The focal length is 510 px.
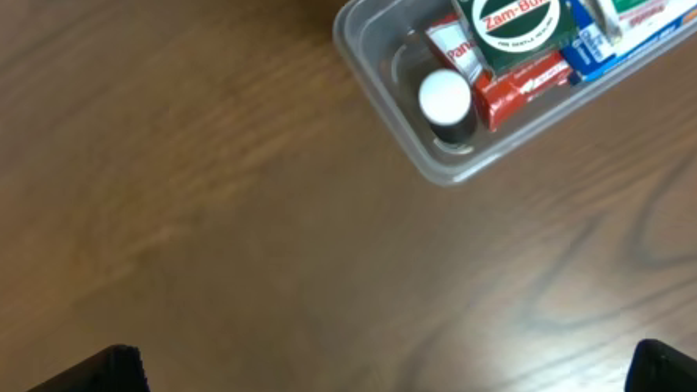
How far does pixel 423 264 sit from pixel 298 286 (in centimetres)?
10.6

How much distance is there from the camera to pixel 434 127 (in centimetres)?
30.6

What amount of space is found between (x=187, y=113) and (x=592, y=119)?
335 mm

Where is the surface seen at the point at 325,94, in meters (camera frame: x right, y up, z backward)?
(-0.019, 0.084, -0.423)

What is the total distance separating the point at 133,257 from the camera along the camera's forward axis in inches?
18.06

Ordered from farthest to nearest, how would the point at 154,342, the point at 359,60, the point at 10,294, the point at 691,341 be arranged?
the point at 10,294, the point at 154,342, the point at 691,341, the point at 359,60

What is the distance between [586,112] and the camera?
0.38 meters

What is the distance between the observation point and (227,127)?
440 mm

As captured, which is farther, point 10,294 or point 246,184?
point 10,294

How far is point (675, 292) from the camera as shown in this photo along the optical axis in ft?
1.21

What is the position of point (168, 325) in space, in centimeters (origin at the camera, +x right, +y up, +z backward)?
(-15.7, -11.3, -45.3)

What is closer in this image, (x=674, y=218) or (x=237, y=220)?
(x=674, y=218)

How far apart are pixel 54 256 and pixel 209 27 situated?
0.25 metres

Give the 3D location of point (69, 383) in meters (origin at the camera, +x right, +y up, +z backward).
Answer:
(-0.042, -0.028, -0.078)

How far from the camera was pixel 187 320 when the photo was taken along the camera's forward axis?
0.45 meters

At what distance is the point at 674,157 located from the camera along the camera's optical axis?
0.37m

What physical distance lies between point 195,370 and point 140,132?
0.701 ft

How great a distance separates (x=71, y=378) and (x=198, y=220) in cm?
37.8

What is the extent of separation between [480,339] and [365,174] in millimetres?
160

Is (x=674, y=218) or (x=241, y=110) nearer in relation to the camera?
(x=674, y=218)

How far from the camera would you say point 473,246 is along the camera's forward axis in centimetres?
39.9

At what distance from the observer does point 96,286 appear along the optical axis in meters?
0.47

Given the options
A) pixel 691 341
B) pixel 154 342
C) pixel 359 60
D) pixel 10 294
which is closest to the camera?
pixel 359 60
